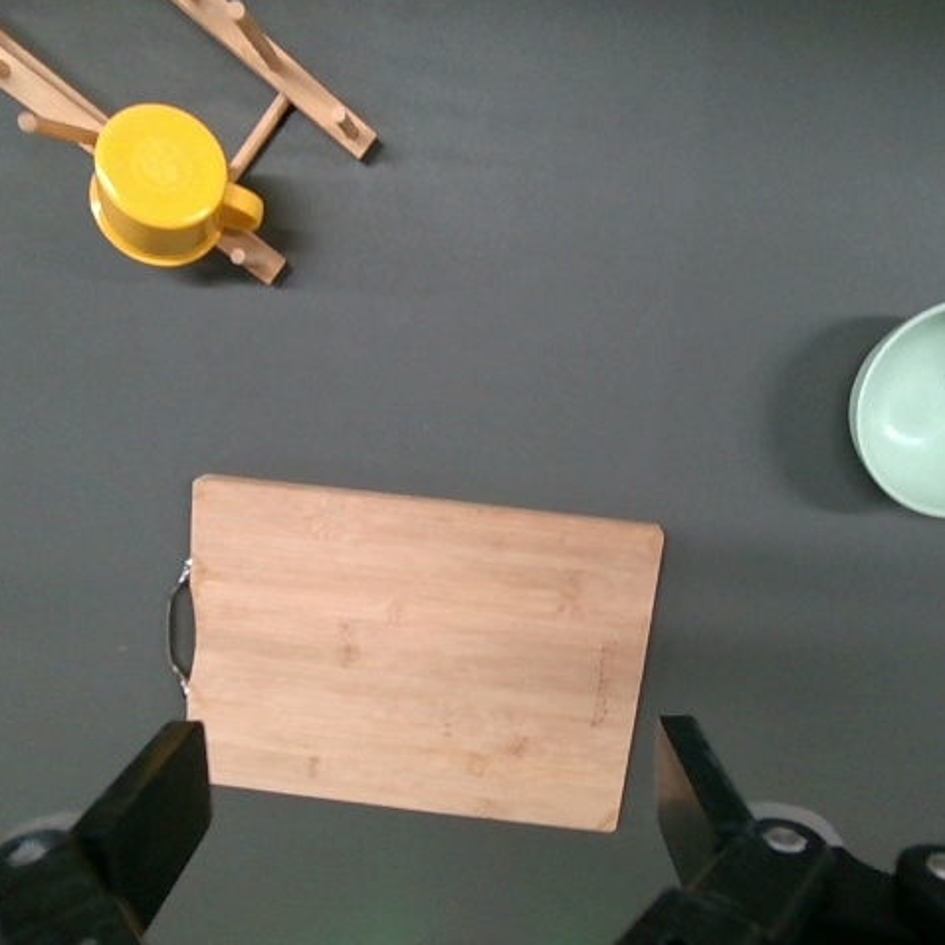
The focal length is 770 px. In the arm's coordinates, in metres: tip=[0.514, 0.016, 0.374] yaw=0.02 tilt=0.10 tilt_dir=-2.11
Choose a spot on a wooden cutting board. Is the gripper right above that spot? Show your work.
Wooden cutting board: at (434, 656)
Going straight down, the gripper lands at: (496, 474)
Offset right in the image ~ -0.047 m
Offset up in the image ~ -0.131 m
Image right, in the arm's axes = (cos(yaw), sin(yaw)) = (cos(0.02), sin(0.02)) = (1.000, 0.020)
Image up, in the arm's axes = (-sin(yaw), cos(yaw)) = (-0.020, 1.000)
Move = offset right * image right + offset up * image up = -0.047 * (1.000, 0.020) + (-0.131) * (-0.020, 1.000) = (-0.044, -0.132) m
Target = tip + move = (0.514, 0.016) + (-0.044, -0.132) = (0.470, -0.116) m
Distance to move = sqrt((-0.044)**2 + (-0.132)**2) = 0.139 m
Lined up (within 0.02 m)? 0.139 >= 0.02, so no
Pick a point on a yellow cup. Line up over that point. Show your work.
Yellow cup: at (167, 197)
Going straight down, the gripper lands at: (496, 474)
Offset right in the image ~ -0.171 m
Offset up in the image ~ 0.171 m
Image right, in the arm's axes = (cos(yaw), sin(yaw)) = (cos(0.02), sin(0.02)) = (1.000, 0.020)
Image up, in the arm's axes = (-sin(yaw), cos(yaw)) = (-0.020, 1.000)
Move = offset right * image right + offset up * image up = -0.171 * (1.000, 0.020) + 0.171 * (-0.020, 1.000) = (-0.174, 0.168) m
Target = tip + move = (0.514, 0.016) + (-0.174, 0.168) = (0.340, 0.184) m
Distance to move = sqrt((-0.174)**2 + 0.168**2) = 0.242 m
Already lined up (within 0.02 m)? 0.242 >= 0.02, so no
